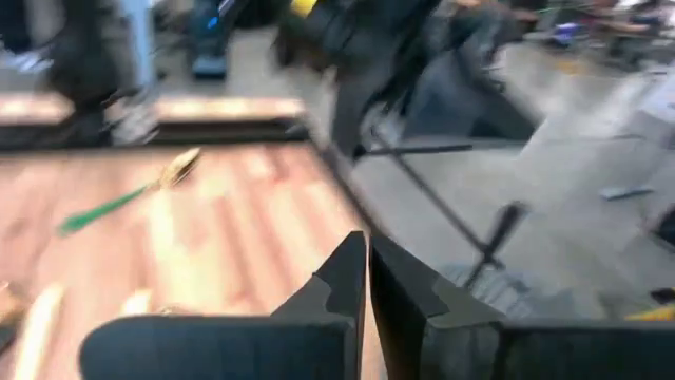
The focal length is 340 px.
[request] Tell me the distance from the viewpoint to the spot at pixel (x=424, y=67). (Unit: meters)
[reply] 0.23m
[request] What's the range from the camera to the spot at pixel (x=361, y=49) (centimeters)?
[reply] 23cm
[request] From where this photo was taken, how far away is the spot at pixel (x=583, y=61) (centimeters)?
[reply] 469cm
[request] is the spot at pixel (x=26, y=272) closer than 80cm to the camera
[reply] yes
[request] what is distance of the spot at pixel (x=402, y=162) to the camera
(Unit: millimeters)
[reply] 2188mm
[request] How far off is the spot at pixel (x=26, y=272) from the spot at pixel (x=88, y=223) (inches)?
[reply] 3in
